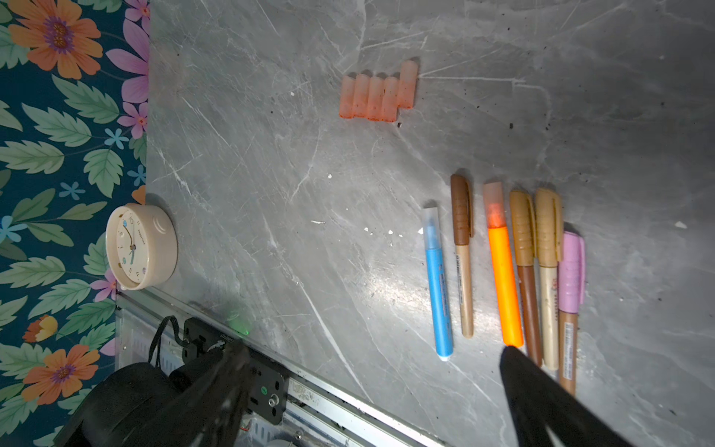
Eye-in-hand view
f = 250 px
fingertips to the beige alarm clock located at (142, 249), forward component along the tool axis only, in cm? Leave out the unit. 25.1
How far are the gripper fingertips from the blue pen located at (430, 219), in cm? Leave out the unit. 15.4
Under 8.7 centimetres from my fingertips to the orange pen located at (500, 246)? (yes/no) No.
Which way should the end effector shift to line up with the beige alarm clock located at (142, 249), left or right? left
